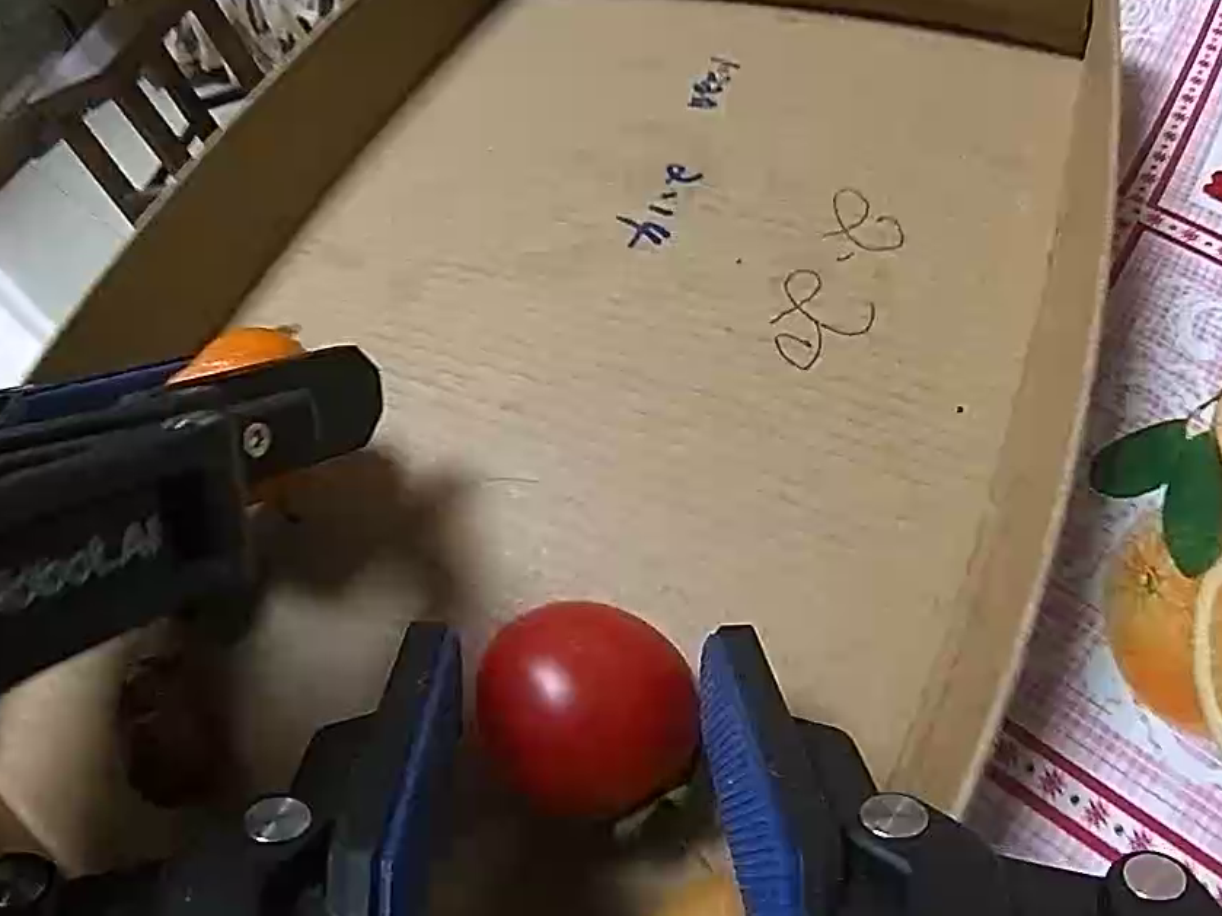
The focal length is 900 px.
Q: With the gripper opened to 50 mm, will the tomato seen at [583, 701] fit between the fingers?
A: Yes
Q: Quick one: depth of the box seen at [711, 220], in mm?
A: 199
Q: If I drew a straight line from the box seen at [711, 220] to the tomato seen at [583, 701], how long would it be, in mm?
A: 126
